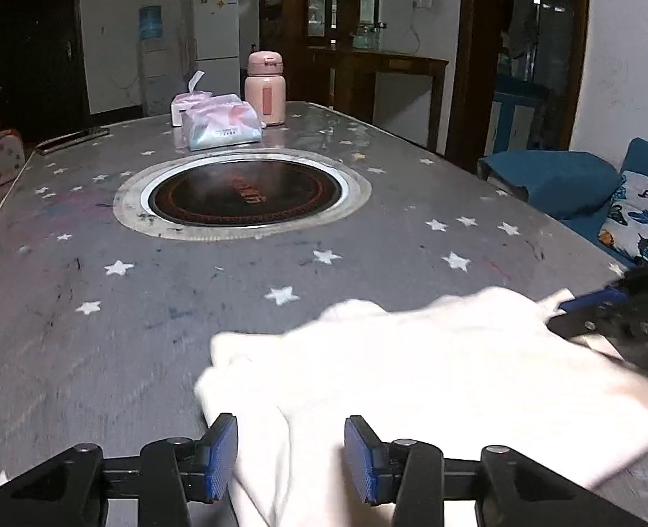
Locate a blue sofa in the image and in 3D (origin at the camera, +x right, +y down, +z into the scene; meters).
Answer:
(573, 179), at (0.848, -0.309, 1.243)

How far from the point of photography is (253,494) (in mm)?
155

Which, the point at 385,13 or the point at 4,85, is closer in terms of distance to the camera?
the point at 385,13

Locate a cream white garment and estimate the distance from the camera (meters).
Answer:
[431,376], 0.222 meters

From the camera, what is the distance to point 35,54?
3.283 m

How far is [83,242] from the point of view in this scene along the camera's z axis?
379mm

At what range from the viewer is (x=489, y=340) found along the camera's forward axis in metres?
0.249

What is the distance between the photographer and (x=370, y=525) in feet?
0.465

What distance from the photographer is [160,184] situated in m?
0.521

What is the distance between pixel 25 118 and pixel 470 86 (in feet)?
13.593

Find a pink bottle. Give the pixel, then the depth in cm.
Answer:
[265, 89], 76.0 cm

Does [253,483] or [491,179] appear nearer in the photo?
[253,483]

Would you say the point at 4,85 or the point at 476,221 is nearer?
the point at 476,221

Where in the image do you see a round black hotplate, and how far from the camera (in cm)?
(243,194), 49.9 cm

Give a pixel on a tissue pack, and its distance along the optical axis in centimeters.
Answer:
(221, 129), 64.9 centimeters

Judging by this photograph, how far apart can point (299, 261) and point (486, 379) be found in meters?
0.189

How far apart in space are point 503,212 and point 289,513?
45.2 cm

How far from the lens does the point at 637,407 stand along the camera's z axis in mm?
196

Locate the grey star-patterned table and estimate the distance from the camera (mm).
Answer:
[61,319], 274 mm

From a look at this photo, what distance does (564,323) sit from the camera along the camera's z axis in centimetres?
25.5

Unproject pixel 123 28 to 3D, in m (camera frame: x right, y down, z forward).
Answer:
(-2.048, -2.610, 3.672)

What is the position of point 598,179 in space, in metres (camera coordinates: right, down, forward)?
(1.021, -0.344, 1.315)

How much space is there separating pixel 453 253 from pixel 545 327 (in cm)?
13.8
